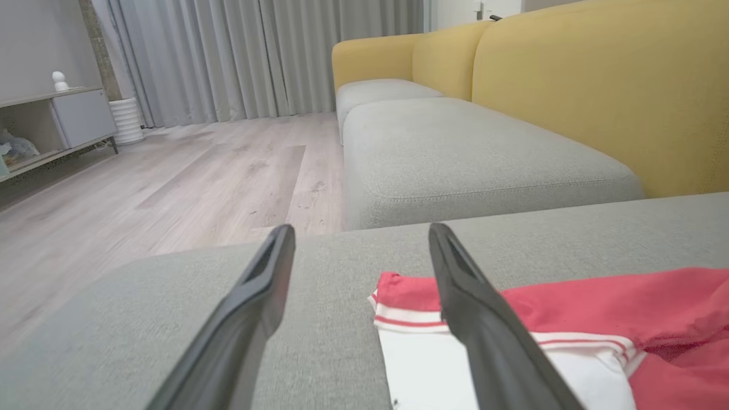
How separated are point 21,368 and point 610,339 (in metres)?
0.438

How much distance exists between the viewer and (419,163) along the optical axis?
2.250 feet

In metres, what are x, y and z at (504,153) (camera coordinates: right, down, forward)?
(0.289, -0.106, 0.699)

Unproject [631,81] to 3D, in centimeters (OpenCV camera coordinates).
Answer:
(56.6, -26.2, 70.4)

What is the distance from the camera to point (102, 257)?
112.6 centimetres

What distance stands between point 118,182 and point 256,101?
1.854 m

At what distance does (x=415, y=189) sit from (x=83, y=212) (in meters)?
1.658

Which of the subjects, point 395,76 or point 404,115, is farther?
point 395,76

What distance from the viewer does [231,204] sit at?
146.9 cm

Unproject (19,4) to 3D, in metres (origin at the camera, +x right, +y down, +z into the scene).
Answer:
(-2.257, -1.317, 2.055)

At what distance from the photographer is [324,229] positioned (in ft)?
3.954

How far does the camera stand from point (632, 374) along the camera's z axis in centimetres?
18.2

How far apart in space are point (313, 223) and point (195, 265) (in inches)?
34.29

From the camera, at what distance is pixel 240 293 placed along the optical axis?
7.5 centimetres

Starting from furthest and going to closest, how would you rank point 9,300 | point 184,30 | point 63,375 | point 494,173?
point 184,30 → point 9,300 → point 494,173 → point 63,375

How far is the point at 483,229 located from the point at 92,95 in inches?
112.09

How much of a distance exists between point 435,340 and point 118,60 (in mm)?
4061

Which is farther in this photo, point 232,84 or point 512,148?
point 232,84

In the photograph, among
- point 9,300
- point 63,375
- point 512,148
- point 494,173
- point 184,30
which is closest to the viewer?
point 63,375

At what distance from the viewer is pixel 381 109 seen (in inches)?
51.38

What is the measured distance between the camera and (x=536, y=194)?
0.605 meters

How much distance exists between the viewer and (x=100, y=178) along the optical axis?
1.976 meters

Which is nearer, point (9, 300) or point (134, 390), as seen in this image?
point (134, 390)
